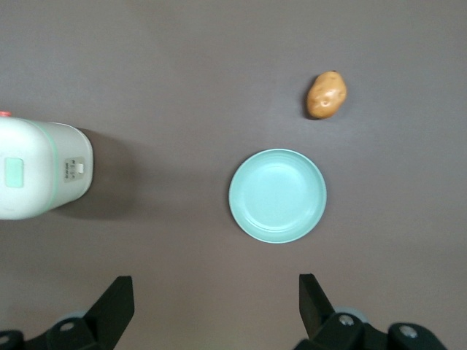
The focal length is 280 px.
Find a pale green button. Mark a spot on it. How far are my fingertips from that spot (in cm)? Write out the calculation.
Where the fingertips would meet: at (219, 272), depth ~ 15.5 cm
Pale green button: at (13, 164), depth ~ 41.7 cm
Forward = object depth - fingertip depth = 41.7 - 15.5 = 26.2 cm
Right of the fingertips ~ -32.4 cm
Down from the fingertips ~ -7.0 cm
Distance = sqrt(forward**2 + right**2 + down**2) = sqrt(26.2**2 + (-32.4)**2 + (-7.0)**2) = 42.3 cm
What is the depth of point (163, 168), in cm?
59.8
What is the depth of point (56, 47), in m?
0.570
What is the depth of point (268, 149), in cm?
59.0
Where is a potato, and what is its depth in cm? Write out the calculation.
Pixel: (328, 91)
Edge pixels: (314, 116), (339, 74)
Size in pixels = sqrt((339 - 314)**2 + (116 - 74)**2) = 49 px
Real size ~ 9.1 cm
Depth = focal length * real size / size in pixels = 280 * 9.1 / 49 = 52.0 cm
